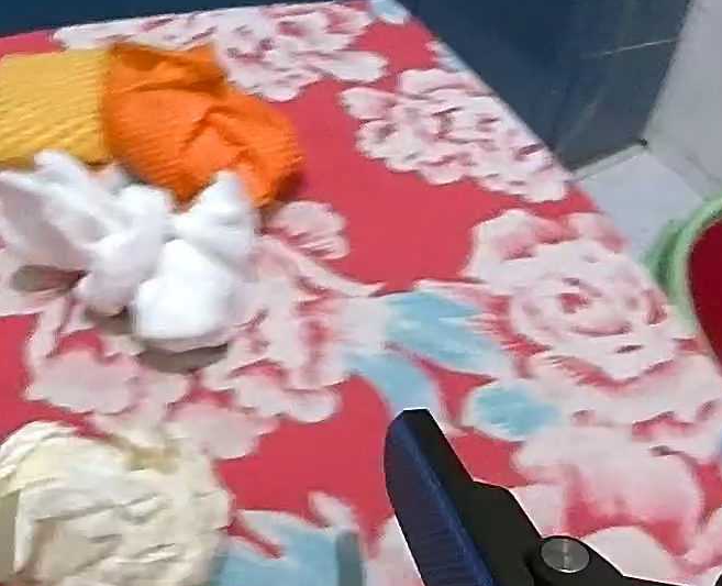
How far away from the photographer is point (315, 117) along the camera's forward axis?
1.030 feet

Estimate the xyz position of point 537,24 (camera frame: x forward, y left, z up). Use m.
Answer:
(0.877, -0.262, 0.361)

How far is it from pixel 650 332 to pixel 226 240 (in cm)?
16.8

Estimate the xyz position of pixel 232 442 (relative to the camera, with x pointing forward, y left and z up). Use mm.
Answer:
(194, 37, -44)

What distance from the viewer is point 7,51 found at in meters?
0.316

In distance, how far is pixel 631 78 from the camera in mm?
1159

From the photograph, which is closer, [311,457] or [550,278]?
[311,457]

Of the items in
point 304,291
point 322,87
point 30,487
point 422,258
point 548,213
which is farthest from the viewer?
point 322,87

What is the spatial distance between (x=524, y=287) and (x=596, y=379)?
4.7cm

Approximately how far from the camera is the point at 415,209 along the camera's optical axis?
27.9 centimetres

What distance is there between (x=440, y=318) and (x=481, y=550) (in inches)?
6.22

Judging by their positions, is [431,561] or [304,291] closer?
[431,561]

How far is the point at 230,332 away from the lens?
0.689 ft

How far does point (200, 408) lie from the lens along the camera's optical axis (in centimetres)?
20.0

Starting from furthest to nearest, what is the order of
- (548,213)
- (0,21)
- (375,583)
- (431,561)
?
(0,21)
(548,213)
(375,583)
(431,561)

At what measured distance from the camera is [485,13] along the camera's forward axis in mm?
798

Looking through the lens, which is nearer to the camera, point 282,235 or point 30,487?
point 30,487

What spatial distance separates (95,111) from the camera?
26.0cm

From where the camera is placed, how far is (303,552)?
176 mm

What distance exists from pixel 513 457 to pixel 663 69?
1.268 metres

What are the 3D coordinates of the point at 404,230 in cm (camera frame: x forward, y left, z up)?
(27.0, -1.8, 2.4)

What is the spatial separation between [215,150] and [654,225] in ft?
3.806

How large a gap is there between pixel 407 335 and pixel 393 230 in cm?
5.3
